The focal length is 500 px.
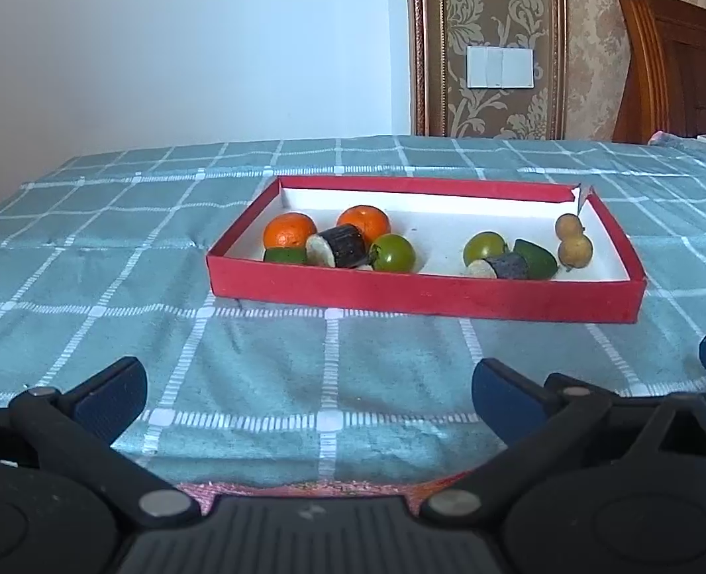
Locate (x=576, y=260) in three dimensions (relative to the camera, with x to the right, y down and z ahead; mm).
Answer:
(178, -18, 364)

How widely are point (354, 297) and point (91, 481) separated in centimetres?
26.9

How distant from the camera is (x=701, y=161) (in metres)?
0.684

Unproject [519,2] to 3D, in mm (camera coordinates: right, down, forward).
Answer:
(368, -589, 880)

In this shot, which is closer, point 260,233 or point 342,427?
point 342,427

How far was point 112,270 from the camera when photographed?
38.4cm

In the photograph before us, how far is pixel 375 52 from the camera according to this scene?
932 mm

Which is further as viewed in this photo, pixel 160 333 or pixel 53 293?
pixel 53 293

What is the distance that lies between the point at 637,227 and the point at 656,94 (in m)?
0.815

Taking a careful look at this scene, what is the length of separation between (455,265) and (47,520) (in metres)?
0.357

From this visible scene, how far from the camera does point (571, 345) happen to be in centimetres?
29.4

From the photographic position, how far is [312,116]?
0.960 metres

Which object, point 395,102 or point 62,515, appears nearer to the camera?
point 62,515

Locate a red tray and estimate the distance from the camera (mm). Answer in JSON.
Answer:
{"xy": [424, 296], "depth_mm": 318}

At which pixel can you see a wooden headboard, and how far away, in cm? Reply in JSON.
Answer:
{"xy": [682, 74], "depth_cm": 102.2}

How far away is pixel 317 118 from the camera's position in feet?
3.165

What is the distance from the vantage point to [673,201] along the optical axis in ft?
1.684

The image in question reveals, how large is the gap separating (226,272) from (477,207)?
0.833 ft

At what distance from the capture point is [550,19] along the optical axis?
0.919m
